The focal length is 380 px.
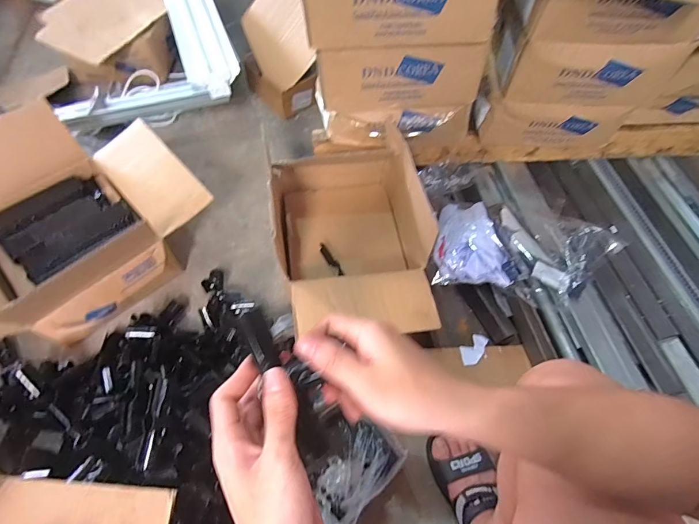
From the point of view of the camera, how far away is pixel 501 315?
2.733 ft

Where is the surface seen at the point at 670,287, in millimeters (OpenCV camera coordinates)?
(714, 56, 849)

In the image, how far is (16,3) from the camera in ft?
4.444

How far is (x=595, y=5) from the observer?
2.018 feet

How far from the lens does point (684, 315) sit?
817mm

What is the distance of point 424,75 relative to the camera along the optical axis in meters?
0.719

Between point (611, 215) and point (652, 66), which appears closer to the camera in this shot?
point (652, 66)

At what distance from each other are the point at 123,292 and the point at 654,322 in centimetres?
110.8

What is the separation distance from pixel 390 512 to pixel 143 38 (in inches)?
52.77

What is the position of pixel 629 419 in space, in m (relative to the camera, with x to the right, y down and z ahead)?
(0.210, 0.119, 0.287)

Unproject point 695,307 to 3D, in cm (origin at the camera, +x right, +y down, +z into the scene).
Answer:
(75.3, 9.8, 83.2)

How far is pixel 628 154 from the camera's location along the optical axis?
100.2cm

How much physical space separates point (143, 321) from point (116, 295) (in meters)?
0.079

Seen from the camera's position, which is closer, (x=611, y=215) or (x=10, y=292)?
(x=10, y=292)

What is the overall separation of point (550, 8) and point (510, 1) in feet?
0.487

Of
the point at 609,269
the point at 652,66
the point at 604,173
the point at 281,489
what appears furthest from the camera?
the point at 604,173

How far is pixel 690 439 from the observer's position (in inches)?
11.21

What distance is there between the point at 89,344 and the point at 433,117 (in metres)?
0.872

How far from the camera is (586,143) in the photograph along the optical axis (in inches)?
36.88

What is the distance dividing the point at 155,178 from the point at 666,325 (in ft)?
3.737

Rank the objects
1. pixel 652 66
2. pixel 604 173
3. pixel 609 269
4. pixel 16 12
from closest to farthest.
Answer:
1. pixel 652 66
2. pixel 609 269
3. pixel 604 173
4. pixel 16 12

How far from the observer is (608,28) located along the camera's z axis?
652 millimetres
